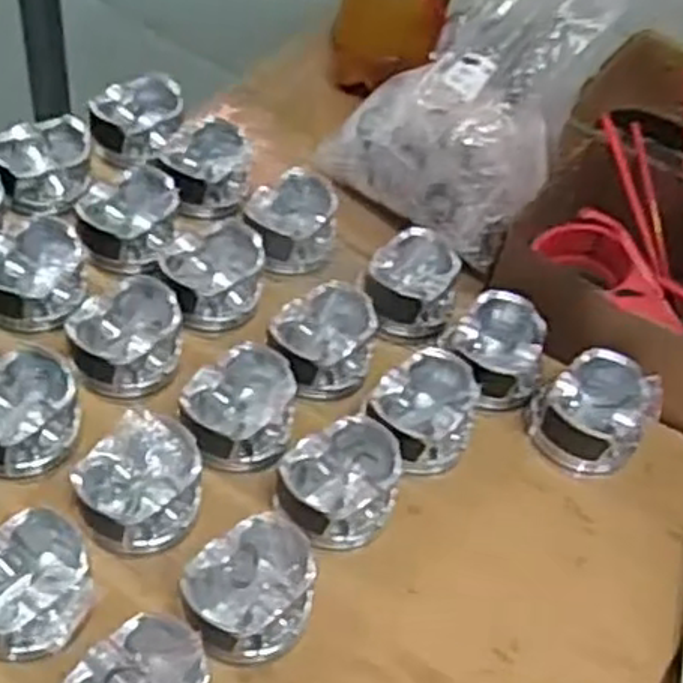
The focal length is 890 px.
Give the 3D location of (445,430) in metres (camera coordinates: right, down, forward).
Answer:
(0.069, 0.061, 0.611)

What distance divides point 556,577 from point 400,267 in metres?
0.273

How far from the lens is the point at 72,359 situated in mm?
631

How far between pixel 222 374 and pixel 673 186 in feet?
1.362

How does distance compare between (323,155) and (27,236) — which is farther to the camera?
(323,155)

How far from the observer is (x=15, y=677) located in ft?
1.601

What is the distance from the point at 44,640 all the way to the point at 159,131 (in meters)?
0.479

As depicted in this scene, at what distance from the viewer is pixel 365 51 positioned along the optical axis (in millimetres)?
920

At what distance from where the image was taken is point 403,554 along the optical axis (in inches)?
23.33

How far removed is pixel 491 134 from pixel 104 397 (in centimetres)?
37.9

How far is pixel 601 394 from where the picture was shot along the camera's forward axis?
0.687 metres

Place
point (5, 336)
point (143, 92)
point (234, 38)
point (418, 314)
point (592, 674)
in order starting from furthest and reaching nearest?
1. point (234, 38)
2. point (143, 92)
3. point (418, 314)
4. point (5, 336)
5. point (592, 674)

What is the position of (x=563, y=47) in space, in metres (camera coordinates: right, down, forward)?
(0.173, -0.229, 0.766)

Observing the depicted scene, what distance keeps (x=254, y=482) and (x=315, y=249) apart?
0.219 meters

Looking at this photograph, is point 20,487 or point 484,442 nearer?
point 20,487

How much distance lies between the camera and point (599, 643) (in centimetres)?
56.2

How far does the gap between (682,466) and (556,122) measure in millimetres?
309

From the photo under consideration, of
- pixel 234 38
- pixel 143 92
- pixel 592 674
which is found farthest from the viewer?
pixel 234 38

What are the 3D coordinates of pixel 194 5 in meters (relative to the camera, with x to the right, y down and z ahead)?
(-0.225, -0.498, 1.404)

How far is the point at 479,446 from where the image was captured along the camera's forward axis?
662mm

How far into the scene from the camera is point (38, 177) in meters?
0.731

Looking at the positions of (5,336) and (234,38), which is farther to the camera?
(234,38)

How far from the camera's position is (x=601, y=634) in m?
0.565
